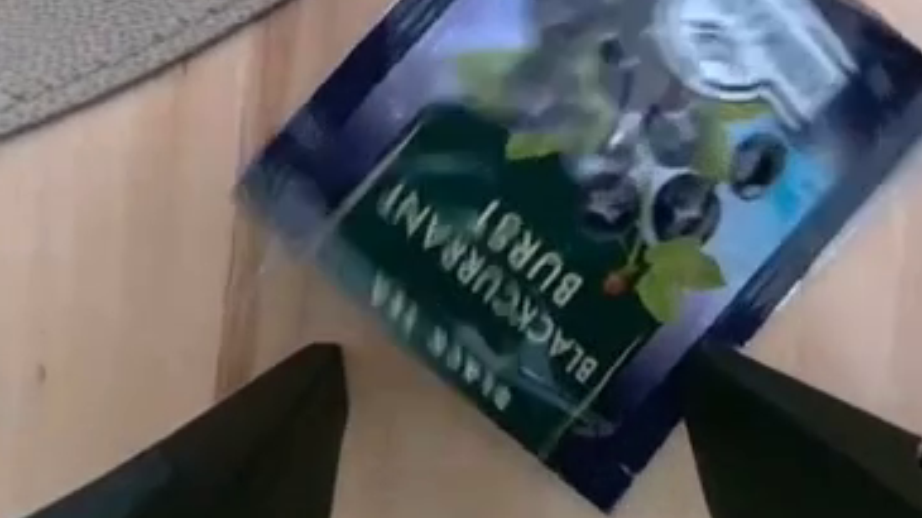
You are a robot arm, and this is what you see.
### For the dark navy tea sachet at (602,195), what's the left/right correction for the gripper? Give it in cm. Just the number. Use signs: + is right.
1.0

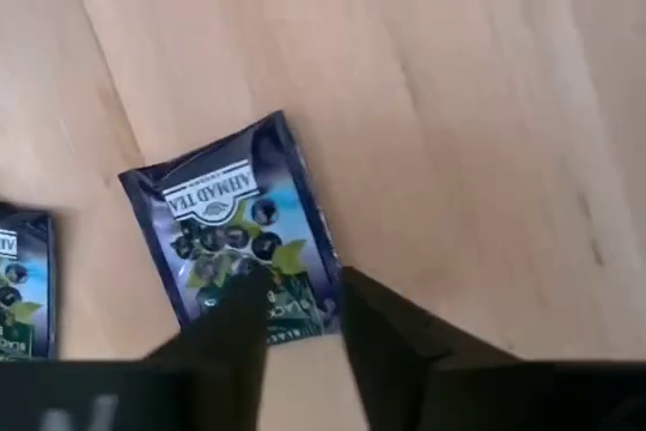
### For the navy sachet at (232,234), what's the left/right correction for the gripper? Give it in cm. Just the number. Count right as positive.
-2.3

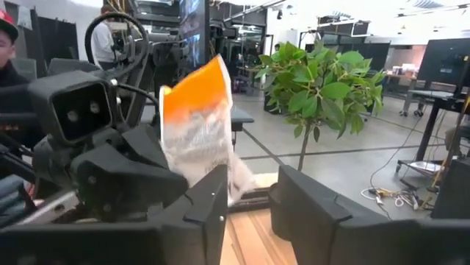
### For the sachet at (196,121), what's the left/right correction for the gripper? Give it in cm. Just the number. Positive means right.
-3.0

